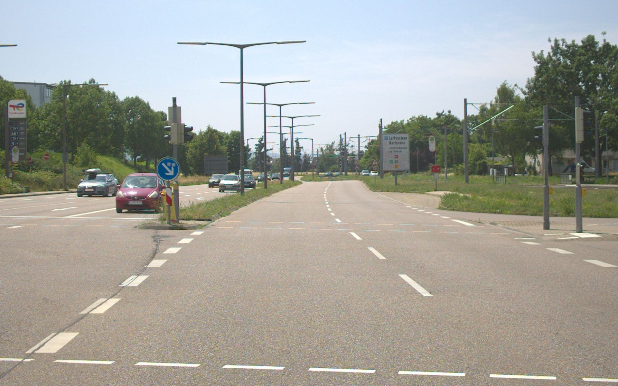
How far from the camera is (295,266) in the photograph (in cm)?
1818

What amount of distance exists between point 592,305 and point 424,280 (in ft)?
11.7

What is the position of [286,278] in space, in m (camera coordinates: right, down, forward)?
(-0.29, 1.28, 15.98)

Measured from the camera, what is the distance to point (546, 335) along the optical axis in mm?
10513

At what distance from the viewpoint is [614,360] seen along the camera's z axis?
363 inches

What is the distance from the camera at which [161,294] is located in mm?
13858

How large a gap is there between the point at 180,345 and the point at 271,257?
1018 centimetres

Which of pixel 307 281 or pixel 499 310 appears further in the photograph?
pixel 307 281

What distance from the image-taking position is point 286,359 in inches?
358

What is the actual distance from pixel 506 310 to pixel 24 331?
5158mm

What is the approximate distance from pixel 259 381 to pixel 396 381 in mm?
1009

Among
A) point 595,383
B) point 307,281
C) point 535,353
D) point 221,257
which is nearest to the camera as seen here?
point 595,383

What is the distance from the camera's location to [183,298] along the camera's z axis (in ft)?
44.3

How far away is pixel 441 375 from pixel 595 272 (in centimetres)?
972

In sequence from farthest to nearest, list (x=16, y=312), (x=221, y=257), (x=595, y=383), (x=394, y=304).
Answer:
(x=221, y=257)
(x=394, y=304)
(x=16, y=312)
(x=595, y=383)

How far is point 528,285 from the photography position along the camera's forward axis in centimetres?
1517

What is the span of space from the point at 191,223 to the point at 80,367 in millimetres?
21466

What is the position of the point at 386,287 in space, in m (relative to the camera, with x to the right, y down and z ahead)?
(1.07, 1.32, 14.91)

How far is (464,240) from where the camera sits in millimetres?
26041

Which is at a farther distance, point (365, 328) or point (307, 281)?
point (307, 281)

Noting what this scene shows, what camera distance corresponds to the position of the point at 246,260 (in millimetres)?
19448

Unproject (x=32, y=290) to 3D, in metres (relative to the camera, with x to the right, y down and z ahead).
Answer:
(-3.53, 1.30, 14.23)

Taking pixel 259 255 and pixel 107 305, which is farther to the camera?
pixel 259 255
